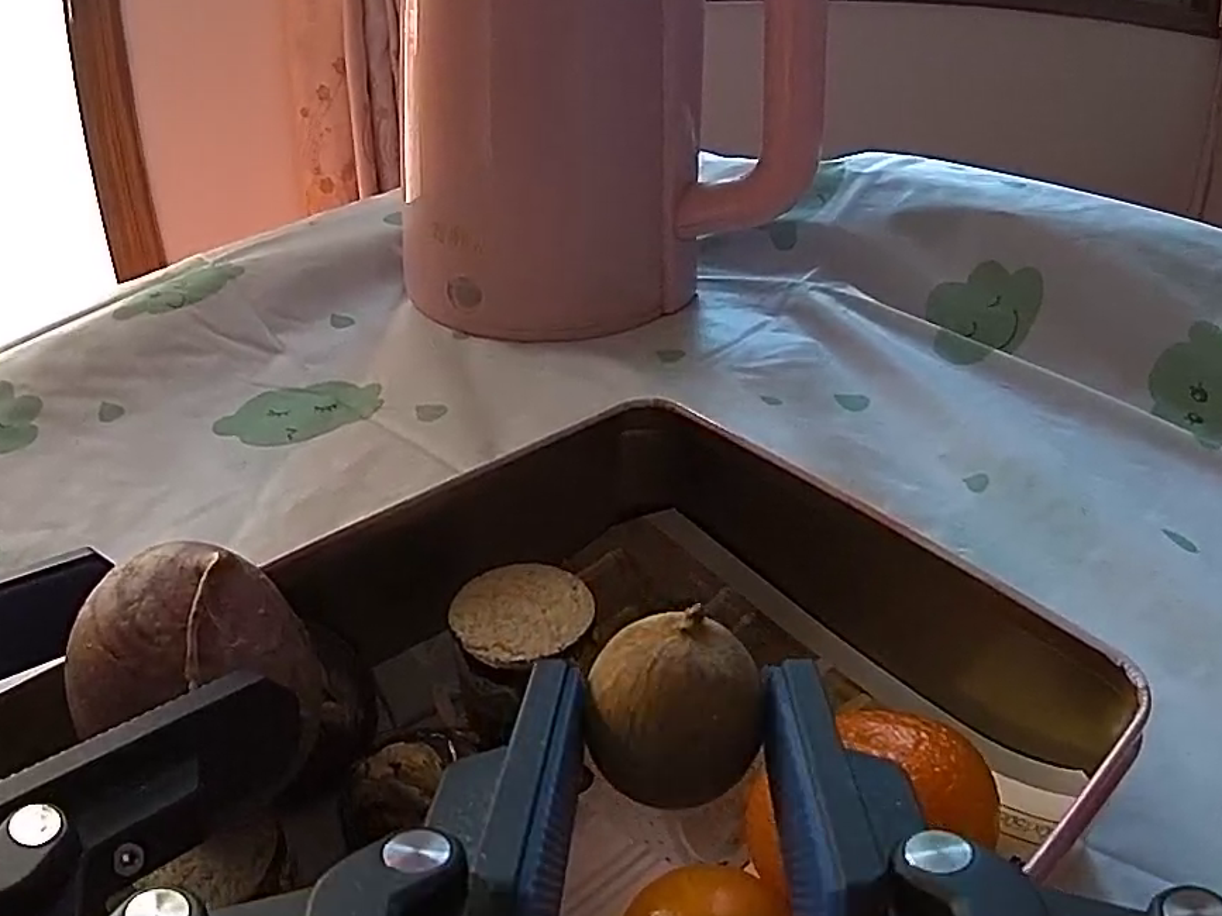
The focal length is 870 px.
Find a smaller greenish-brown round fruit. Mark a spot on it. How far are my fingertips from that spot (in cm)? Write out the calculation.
Where the fingertips would meet: at (672, 700), depth ≈ 12.9 cm
Smaller greenish-brown round fruit: at (673, 705), depth ≈ 11.1 cm
Ahead = object depth − fingertip depth = 11.1 − 12.9 = -1.8 cm
Right of the fingertips ≈ 0.0 cm
Down from the fingertips ≈ -0.4 cm
Total distance = √(ahead² + right² + down²) = √((-1.8)² + 0.0² + (-0.4)²) = 1.8 cm
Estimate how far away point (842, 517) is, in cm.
19.1
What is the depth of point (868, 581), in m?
0.193
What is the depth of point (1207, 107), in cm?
178.1
